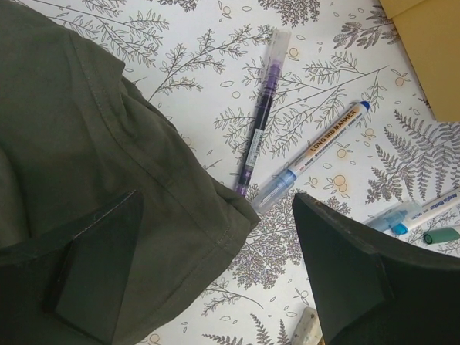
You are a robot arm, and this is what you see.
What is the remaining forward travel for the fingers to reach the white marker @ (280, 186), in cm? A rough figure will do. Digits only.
6
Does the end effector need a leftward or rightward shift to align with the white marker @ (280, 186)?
right
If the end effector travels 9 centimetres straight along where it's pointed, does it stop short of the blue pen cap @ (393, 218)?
No
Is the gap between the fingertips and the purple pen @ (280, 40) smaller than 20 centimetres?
Yes
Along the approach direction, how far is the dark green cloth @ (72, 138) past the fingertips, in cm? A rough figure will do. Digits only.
5
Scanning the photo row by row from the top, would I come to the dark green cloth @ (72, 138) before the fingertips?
Yes
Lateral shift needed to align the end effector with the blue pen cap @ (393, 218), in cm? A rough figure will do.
right 16
